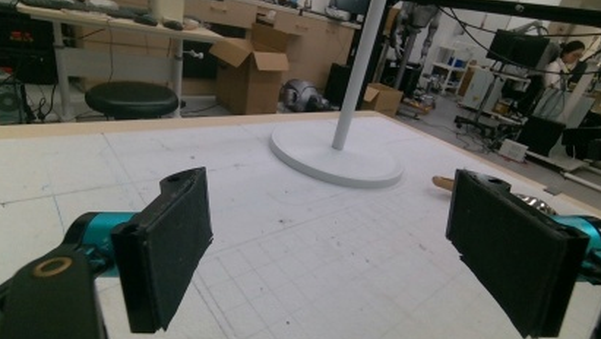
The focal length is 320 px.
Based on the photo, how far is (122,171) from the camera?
32.9cm

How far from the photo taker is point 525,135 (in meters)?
3.092

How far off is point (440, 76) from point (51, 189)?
5272 millimetres

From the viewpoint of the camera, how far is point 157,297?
64mm

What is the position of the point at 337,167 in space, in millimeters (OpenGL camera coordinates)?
(49, 3, -423)

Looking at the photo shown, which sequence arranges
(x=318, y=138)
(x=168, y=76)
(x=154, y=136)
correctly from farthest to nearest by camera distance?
(x=168, y=76), (x=318, y=138), (x=154, y=136)

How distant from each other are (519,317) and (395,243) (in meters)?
0.255

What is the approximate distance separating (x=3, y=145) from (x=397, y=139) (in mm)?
606

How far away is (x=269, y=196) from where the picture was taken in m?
0.346

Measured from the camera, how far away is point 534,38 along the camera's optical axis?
299.1cm

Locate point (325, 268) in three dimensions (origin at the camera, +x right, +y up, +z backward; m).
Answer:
(0.021, -0.082, -0.264)

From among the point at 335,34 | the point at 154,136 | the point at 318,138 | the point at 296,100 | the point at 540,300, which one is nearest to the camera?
the point at 540,300

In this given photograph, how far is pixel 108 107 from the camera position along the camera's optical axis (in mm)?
1051

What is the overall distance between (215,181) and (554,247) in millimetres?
323

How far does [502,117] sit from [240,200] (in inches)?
151.78

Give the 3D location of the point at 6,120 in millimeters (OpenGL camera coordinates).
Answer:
(-1250, 208, -1322)

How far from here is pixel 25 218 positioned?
0.798ft

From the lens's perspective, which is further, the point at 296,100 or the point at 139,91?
the point at 296,100

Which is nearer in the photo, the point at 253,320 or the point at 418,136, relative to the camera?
the point at 253,320

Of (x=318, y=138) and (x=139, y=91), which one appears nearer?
(x=318, y=138)

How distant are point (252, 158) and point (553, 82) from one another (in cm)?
383.3

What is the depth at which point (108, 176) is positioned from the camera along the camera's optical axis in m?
0.317

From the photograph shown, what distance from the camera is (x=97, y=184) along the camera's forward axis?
30.0 centimetres
